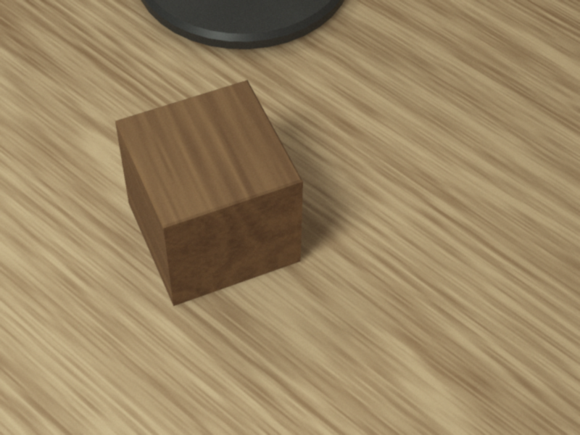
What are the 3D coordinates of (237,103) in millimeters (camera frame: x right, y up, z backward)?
(-16, 35, -372)

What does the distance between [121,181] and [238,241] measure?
0.206 feet

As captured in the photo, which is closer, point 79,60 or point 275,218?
point 275,218

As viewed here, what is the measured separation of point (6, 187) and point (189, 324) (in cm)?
8.3

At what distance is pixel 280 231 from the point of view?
14.63 inches

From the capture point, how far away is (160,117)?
0.369 metres

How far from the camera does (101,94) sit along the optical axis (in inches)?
16.99

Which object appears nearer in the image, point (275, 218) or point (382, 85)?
point (275, 218)

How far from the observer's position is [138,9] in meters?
0.457

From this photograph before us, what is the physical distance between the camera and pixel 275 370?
1.205ft

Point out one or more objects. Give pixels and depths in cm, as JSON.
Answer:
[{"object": "cube", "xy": [212, 191], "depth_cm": 35.2}]

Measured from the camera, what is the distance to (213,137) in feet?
1.195

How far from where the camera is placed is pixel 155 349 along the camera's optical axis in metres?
0.371

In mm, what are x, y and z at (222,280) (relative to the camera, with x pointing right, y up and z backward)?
(-21, -20, -379)

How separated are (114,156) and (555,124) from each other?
0.508ft

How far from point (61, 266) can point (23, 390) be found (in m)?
0.045

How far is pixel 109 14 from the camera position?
1.494 ft

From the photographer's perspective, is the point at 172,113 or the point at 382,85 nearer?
the point at 172,113
